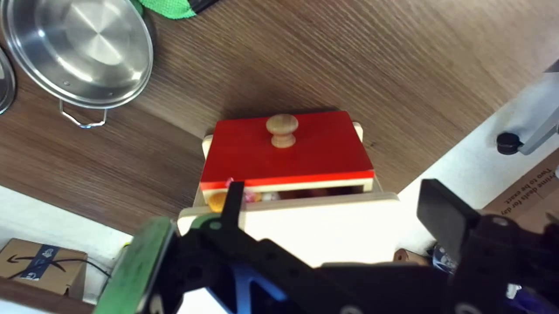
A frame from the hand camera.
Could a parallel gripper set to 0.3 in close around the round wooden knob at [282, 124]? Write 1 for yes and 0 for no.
0
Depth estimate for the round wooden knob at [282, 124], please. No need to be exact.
23 cm.
